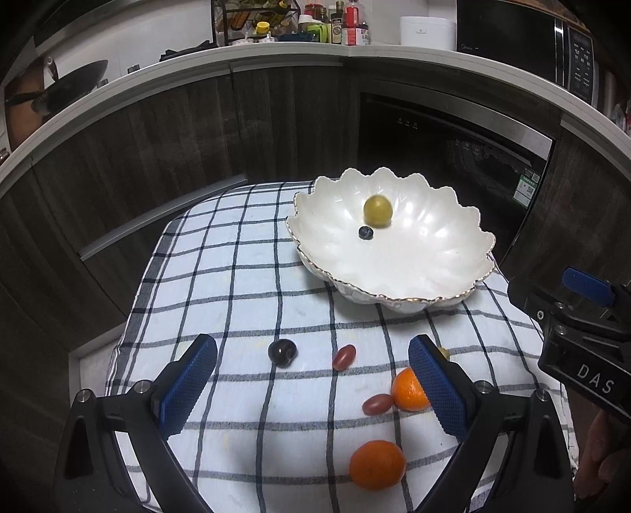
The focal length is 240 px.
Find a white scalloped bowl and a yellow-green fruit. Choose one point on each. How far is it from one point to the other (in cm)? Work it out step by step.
White scalloped bowl: pixel (430, 257), depth ~ 33.0 cm
Yellow-green fruit: pixel (378, 209), depth ~ 35.8 cm
Gap in the image plane ~ 10.6 cm
Depth gap = 35.8 - 33.0 = 2.8 cm
Distance = sqrt(gap in the image plane**2 + depth gap**2) = sqrt(10.6**2 + 2.8**2) = 11.0 cm
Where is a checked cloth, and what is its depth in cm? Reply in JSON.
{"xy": [268, 439], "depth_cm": 18.0}
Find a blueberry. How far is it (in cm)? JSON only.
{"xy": [281, 351], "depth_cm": 22.8}
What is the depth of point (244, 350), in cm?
25.0
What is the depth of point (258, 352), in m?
0.250
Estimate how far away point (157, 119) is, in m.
0.425
